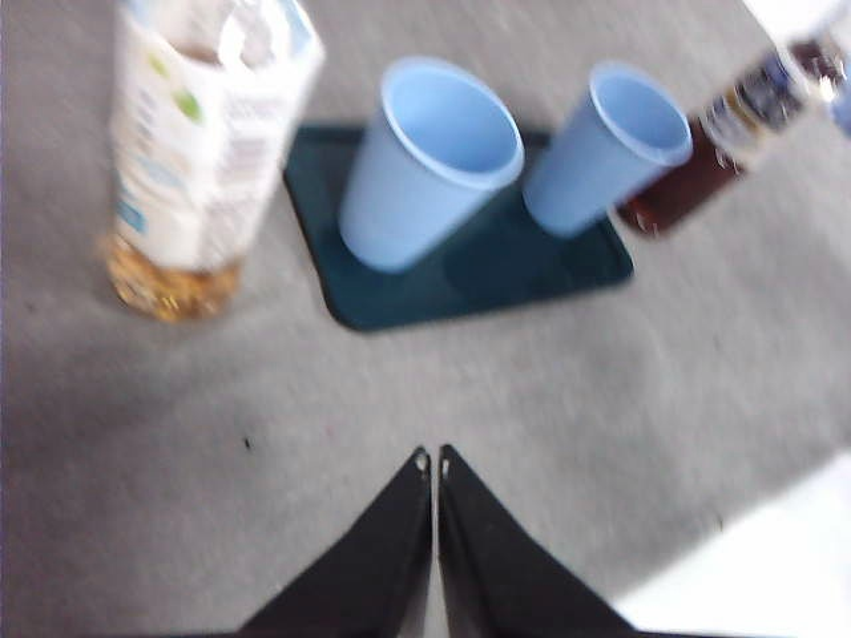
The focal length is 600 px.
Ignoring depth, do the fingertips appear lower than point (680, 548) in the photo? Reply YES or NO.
NO.
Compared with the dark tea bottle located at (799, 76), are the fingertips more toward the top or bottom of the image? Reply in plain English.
The fingertips are nearer the bottom of the image than the dark tea bottle located at (799, 76).
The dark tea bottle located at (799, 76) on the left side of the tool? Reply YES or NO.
NO
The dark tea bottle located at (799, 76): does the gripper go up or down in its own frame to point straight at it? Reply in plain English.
The gripper should go up.
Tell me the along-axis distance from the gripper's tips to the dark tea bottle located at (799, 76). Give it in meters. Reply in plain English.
Still 0.328 m.
